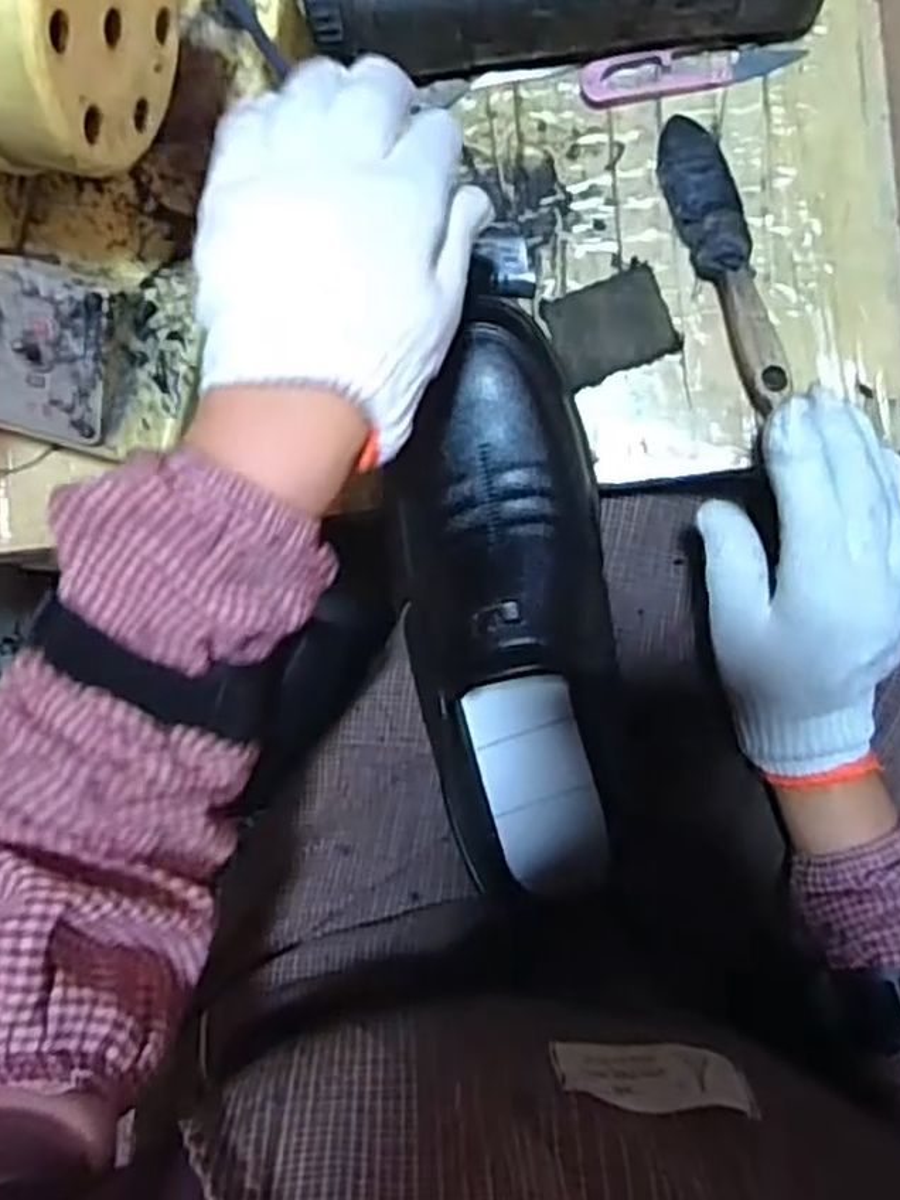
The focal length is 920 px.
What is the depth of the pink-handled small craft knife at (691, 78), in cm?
42.4
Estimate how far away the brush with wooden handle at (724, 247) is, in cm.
41.5
